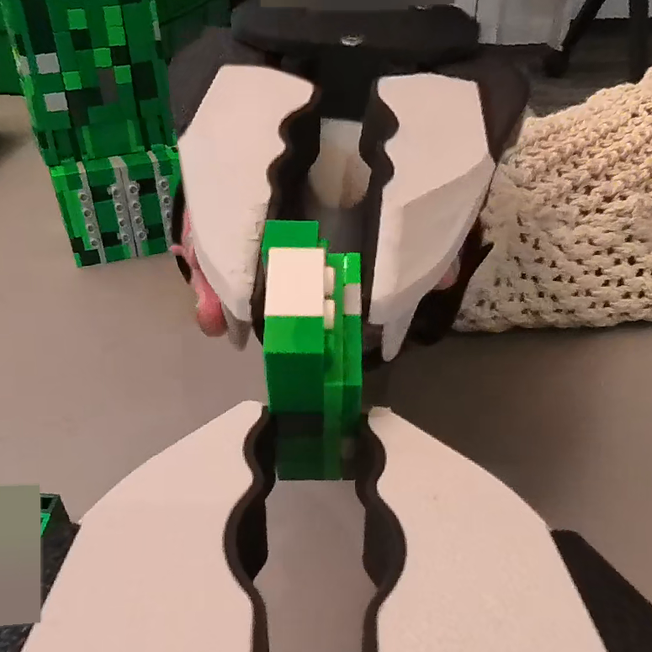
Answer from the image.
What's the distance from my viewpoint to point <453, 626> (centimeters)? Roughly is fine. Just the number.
7

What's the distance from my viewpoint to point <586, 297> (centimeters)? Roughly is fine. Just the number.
31

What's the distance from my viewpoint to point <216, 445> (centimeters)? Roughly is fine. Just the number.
11

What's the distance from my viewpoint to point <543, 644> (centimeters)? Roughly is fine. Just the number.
7

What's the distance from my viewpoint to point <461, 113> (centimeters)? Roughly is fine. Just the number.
18

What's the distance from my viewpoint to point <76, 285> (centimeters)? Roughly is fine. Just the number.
36

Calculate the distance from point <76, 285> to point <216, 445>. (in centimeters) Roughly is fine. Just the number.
27

